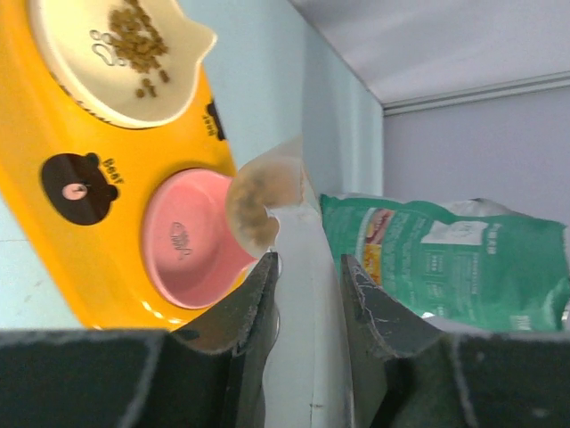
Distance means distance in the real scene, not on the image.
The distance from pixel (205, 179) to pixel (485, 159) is 77.2 centimeters.
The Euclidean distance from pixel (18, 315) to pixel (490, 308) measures 43.5 centimeters.
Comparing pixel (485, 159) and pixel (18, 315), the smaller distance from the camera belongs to pixel (18, 315).
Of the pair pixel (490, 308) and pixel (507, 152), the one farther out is pixel (507, 152).
